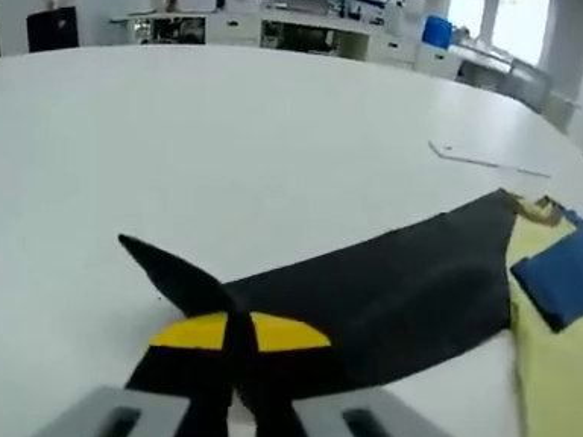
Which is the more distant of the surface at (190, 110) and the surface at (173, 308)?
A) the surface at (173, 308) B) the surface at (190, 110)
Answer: B
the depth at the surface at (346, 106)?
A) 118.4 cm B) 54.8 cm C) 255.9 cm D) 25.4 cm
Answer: B
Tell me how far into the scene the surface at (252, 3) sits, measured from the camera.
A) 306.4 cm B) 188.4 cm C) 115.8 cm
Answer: B
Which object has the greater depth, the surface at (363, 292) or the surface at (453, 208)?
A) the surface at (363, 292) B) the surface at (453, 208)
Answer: B
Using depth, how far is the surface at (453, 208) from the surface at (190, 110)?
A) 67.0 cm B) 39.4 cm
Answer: B
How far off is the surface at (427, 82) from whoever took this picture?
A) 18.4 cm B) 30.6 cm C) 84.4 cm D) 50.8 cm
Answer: C
